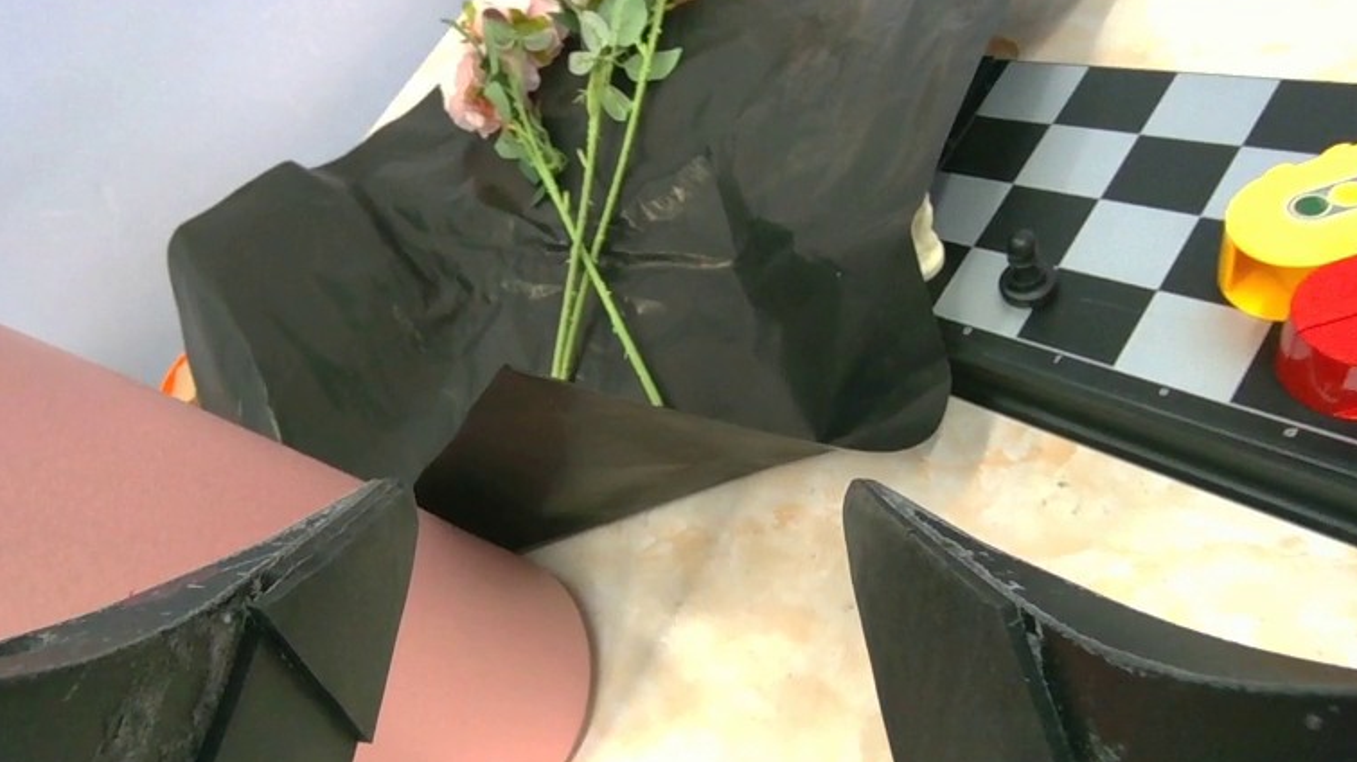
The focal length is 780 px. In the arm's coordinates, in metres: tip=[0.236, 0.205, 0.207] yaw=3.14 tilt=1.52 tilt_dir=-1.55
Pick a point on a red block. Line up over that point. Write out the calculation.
Red block: pixel (1345, 329)
Spot straight below the gripper: (870, 724)
Gap right in the picture ~ 0.167 m
Gap up in the picture ~ 0.070 m
Picture right, in the arm's axes = (cos(yaw), sin(yaw)) = (cos(3.14), sin(3.14)) = (-1.000, 0.002)
Picture up, in the arm's axes = (-sin(yaw), cos(yaw)) = (-0.002, -1.000)
Move = gap right * picture right + gap up * picture up = 0.167 * (-1.000, 0.002) + 0.070 * (-0.002, -1.000) = (-0.167, -0.070) m
Goal = tip + move = (0.236, 0.205) + (-0.167, -0.070) = (0.069, 0.135) m
Distance to move = sqrt((-0.167)**2 + (-0.070)**2) = 0.181 m
Lined up to begin with (within 0.02 m)? 0.181 >= 0.02, so no
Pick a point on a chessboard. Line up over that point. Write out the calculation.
Chessboard: pixel (1100, 157)
Spot straight below the gripper: (870, 724)
Gap right in the picture ~ 0.144 m
Gap up in the picture ~ 0.195 m
Picture right, in the arm's axes = (cos(yaw), sin(yaw)) = (cos(3.14), sin(3.14)) = (-1.000, 0.002)
Picture up, in the arm's axes = (-sin(yaw), cos(yaw)) = (-0.002, -1.000)
Move = gap right * picture right + gap up * picture up = 0.144 * (-1.000, 0.002) + 0.195 * (-0.002, -1.000) = (-0.144, -0.195) m
Goal = tip + move = (0.236, 0.205) + (-0.144, -0.195) = (0.092, 0.010) m
Distance to move = sqrt((-0.144)**2 + (-0.195)**2) = 0.242 m
Lined up to begin with (within 0.02 m)? 0.242 >= 0.02, so no
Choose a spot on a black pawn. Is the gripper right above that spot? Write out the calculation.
Black pawn: pixel (1027, 283)
Spot straight below the gripper: (870, 724)
Gap right in the picture ~ 0.099 m
Gap up in the picture ~ 0.136 m
Picture right, in the arm's axes = (cos(yaw), sin(yaw)) = (cos(3.14), sin(3.14)) = (-1.000, 0.002)
Picture up, in the arm's axes = (-sin(yaw), cos(yaw)) = (-0.002, -1.000)
Move = gap right * picture right + gap up * picture up = 0.099 * (-1.000, 0.002) + 0.136 * (-0.002, -1.000) = (-0.099, -0.136) m
Goal = tip + move = (0.236, 0.205) + (-0.099, -0.136) = (0.137, 0.069) m
Distance to move = sqrt((-0.099)**2 + (-0.136)**2) = 0.168 m
Lined up (within 0.02 m)? 0.168 >= 0.02, so no
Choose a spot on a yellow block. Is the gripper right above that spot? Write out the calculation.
Yellow block: pixel (1318, 211)
Spot straight below the gripper: (870, 724)
Gap right in the picture ~ 0.178 m
Gap up in the picture ~ 0.112 m
Picture right, in the arm's axes = (cos(yaw), sin(yaw)) = (cos(3.14), sin(3.14)) = (-1.000, 0.002)
Picture up, in the arm's axes = (-sin(yaw), cos(yaw)) = (-0.002, -1.000)
Move = gap right * picture right + gap up * picture up = 0.178 * (-1.000, 0.002) + 0.112 * (-0.002, -1.000) = (-0.178, -0.112) m
Goal = tip + move = (0.236, 0.205) + (-0.178, -0.112) = (0.058, 0.093) m
Distance to move = sqrt((-0.178)**2 + (-0.112)**2) = 0.210 m
Lined up (within 0.02 m)? 0.210 >= 0.02, so no
